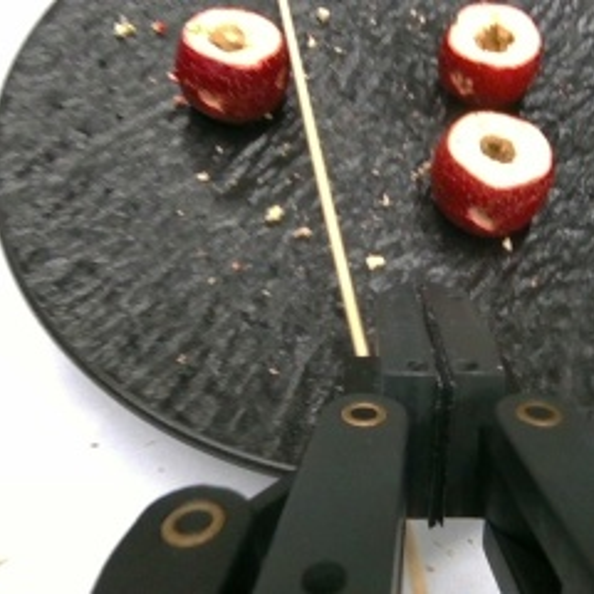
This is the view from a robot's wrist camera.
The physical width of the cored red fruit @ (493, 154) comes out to 2.9 centimeters.
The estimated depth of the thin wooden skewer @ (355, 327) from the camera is 12.6 centimeters.
